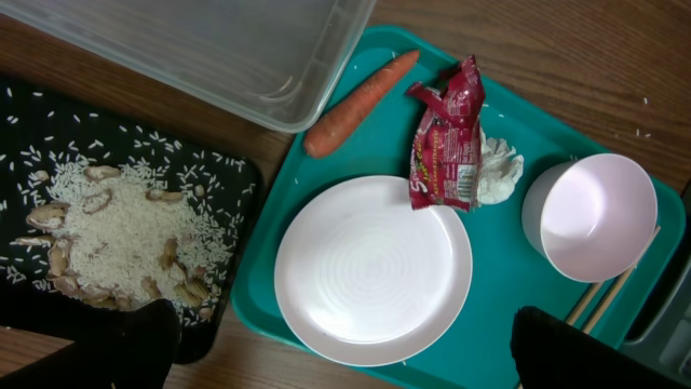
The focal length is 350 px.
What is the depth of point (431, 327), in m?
0.35
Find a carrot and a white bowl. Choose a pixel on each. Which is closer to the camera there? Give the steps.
Carrot: pixel (335, 128), depth ≈ 29.2 cm
White bowl: pixel (591, 199), depth ≈ 36.2 cm
Comparison: 29.2 < 36.2
Closer to the camera: carrot
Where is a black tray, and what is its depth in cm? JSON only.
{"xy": [37, 311], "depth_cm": 30.1}
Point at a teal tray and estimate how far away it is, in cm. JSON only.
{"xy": [466, 361], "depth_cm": 38.0}
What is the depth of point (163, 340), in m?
0.09
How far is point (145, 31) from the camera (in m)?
0.29
